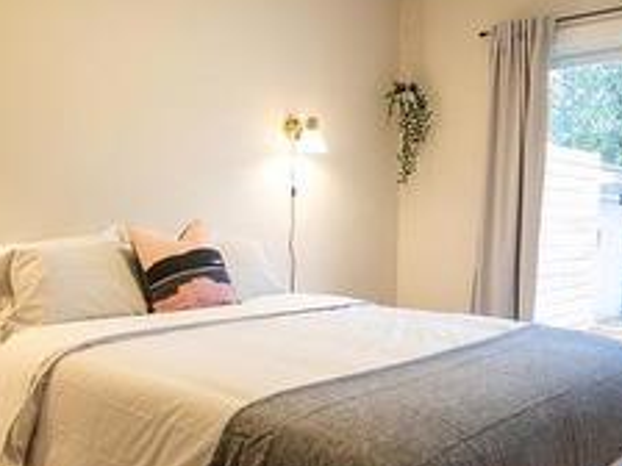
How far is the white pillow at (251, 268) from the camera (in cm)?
319.9
